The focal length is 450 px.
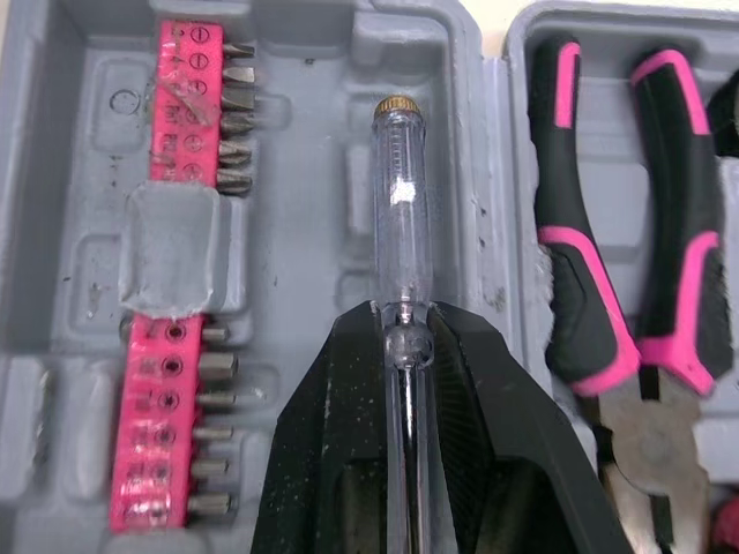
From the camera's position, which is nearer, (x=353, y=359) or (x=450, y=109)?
(x=353, y=359)

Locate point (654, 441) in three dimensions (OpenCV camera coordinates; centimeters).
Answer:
(7.0, 3.9, 11.0)

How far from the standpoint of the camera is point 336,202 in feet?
0.394

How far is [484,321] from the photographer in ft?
0.292

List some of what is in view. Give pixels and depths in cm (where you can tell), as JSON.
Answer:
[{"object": "clear screwdriver", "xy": [398, 196]}, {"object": "pink bit strip", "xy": [186, 87], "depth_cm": 11.7}]

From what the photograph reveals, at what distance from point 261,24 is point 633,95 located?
0.111 meters

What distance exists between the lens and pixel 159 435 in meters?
0.099

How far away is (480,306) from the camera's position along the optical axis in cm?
10.7

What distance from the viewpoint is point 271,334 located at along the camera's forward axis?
11.2 cm

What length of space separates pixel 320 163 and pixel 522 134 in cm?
5.5

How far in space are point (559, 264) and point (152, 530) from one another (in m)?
0.113

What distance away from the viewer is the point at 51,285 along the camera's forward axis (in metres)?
0.111

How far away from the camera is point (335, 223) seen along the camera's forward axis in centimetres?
11.9

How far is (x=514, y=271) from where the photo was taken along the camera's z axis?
11.2 centimetres

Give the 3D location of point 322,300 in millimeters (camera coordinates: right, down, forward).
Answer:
(-12, 5, 115)

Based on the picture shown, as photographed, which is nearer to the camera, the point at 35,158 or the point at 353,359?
the point at 353,359

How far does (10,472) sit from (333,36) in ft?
0.439

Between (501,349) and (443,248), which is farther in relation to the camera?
(443,248)
